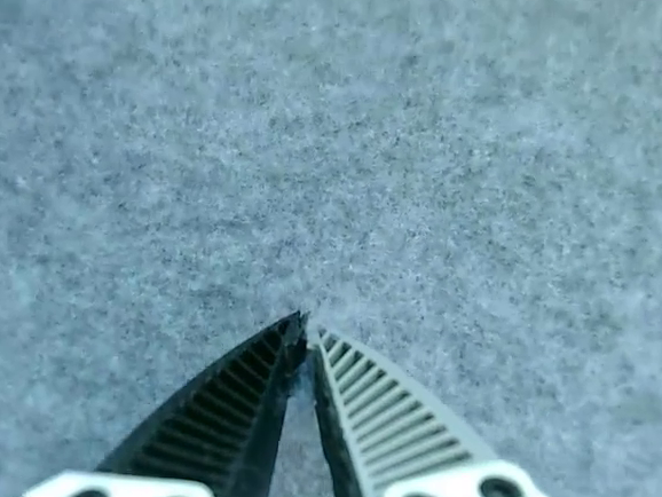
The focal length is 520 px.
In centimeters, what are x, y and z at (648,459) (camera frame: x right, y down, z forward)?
(7.9, 5.2, 12.7)

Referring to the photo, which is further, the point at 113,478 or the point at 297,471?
the point at 297,471

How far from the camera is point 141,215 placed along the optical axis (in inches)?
5.32

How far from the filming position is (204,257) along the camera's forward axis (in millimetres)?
134

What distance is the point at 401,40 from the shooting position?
5.48 inches

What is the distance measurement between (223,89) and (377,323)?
7.4 cm

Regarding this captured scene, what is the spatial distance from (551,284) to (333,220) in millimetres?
58

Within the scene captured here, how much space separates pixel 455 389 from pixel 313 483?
4.1 cm

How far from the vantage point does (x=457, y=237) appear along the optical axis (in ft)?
0.44

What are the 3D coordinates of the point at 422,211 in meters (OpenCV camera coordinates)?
(0.024, -0.010, 0.134)

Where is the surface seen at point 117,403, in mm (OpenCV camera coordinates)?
(-54, 39, 130)

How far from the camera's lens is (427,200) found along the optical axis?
0.442 ft

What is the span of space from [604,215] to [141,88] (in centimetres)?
12.5

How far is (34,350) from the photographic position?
131 millimetres

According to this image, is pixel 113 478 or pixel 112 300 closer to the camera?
pixel 113 478

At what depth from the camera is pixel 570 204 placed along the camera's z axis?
13.4cm

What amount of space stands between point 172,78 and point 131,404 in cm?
8.5

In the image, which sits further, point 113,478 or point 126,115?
point 126,115

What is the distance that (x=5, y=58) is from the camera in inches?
5.49

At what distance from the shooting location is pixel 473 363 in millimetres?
129

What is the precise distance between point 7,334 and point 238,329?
0.06 m
